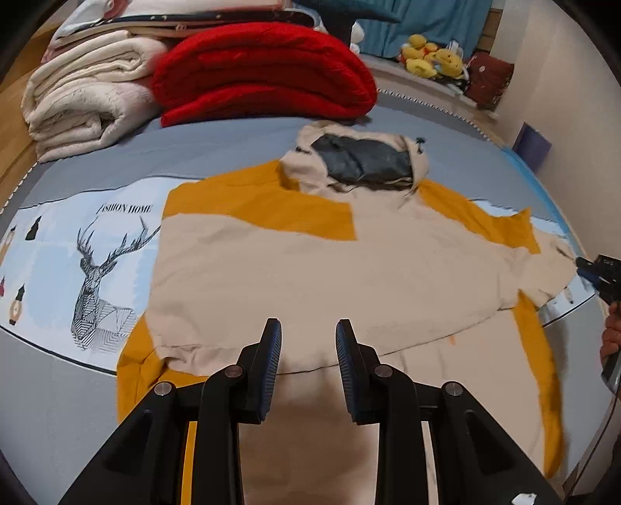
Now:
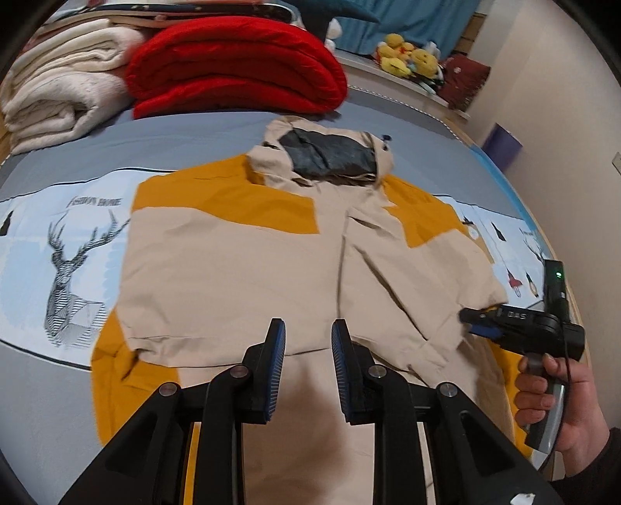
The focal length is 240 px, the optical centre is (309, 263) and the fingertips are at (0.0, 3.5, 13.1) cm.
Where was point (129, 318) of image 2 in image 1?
[159, 326]
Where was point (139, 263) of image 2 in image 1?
[170, 270]
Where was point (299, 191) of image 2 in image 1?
[335, 197]
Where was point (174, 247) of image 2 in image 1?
[206, 254]
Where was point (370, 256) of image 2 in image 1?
[409, 262]
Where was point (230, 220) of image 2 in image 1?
[264, 226]
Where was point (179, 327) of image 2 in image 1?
[211, 336]
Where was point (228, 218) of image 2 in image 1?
[262, 224]
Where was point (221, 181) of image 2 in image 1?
[255, 188]
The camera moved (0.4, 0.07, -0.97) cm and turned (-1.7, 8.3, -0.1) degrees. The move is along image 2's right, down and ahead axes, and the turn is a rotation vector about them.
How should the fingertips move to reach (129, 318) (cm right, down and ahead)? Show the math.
In image 1: (159, 326)
Lens distortion: too large to triangulate
Depth by eye ~ 18.1 cm
Right of the camera ~ -17.6 cm
Down from the camera ~ 5.4 cm
Offset = (right, down, depth) - fingertips = (-17.6, 5.4, 18.1) - (0.0, 3.5, 13.1) = (-17.6, 1.9, 5.0) cm
If I closed now, would that point be between the fingertips? no
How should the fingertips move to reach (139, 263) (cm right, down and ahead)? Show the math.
In image 1: (170, 270)
Lens distortion: too large to triangulate
Depth by eye ~ 21.2 cm
Right of the camera ~ -18.3 cm
Down from the camera ~ 0.0 cm
Offset = (right, down, depth) - fingertips = (-18.3, 0.0, 21.2) - (0.0, 3.5, 13.1) = (-18.3, -3.5, 8.1) cm
If I closed now, would that point be between the fingertips? no
